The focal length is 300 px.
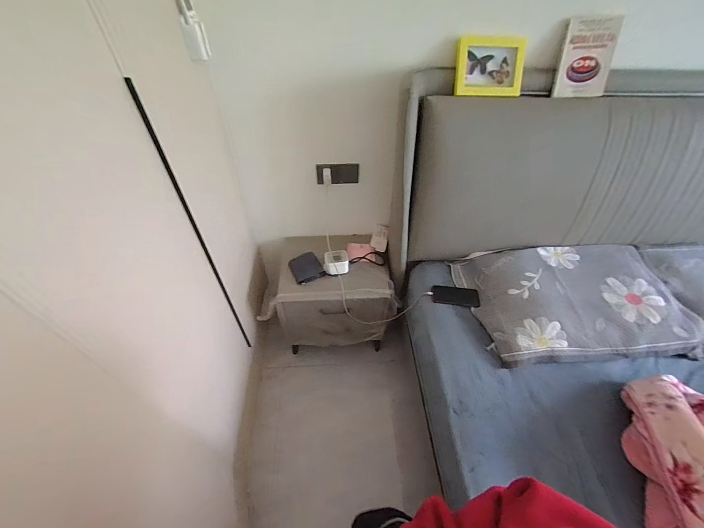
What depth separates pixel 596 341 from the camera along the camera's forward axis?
924mm

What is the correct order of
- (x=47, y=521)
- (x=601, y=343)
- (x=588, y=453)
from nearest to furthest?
(x=47, y=521)
(x=588, y=453)
(x=601, y=343)

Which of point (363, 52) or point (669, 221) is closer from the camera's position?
point (363, 52)

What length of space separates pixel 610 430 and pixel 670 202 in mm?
790

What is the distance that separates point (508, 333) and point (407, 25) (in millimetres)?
966

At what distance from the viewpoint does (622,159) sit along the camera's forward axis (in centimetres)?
95.2

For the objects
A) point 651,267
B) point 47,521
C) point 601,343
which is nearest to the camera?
point 47,521

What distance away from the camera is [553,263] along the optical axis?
41.61 inches

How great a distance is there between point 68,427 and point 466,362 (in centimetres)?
90.5

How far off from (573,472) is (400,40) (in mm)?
1252

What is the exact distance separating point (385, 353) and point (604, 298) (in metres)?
0.868

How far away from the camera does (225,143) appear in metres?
1.000

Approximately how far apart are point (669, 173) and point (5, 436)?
164.0 centimetres

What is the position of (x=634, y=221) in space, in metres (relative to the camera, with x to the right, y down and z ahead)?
(0.992, -0.147, 1.062)

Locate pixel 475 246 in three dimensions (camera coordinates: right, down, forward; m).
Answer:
(0.544, -0.077, 1.328)

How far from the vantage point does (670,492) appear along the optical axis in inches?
25.46

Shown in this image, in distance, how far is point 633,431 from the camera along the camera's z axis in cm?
75.8

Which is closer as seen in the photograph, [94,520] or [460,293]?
[94,520]

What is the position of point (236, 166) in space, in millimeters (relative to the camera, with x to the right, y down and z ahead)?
(-407, -343, 1060)

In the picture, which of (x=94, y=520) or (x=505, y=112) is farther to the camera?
(x=505, y=112)

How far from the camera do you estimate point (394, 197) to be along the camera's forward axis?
118.1 cm

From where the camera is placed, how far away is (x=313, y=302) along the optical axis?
118.8cm

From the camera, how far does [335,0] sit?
0.885m
